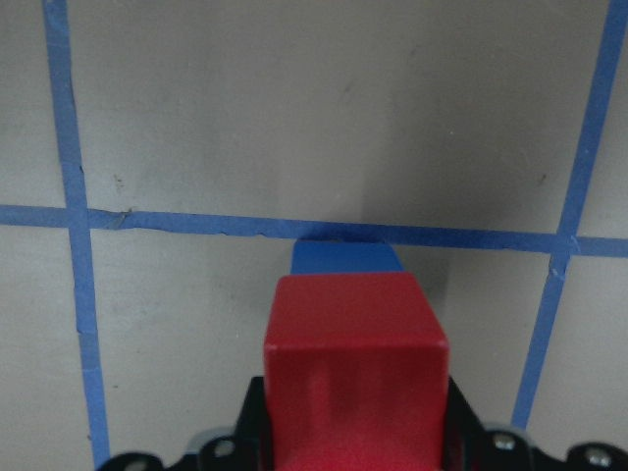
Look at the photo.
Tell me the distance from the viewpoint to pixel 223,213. 8.5 inches
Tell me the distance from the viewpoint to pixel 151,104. 7.9 inches
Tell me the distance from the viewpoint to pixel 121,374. 9.6 inches
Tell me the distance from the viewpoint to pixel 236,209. 8.5 inches
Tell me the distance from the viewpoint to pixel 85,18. 7.4 inches
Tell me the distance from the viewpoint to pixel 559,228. 8.8 inches
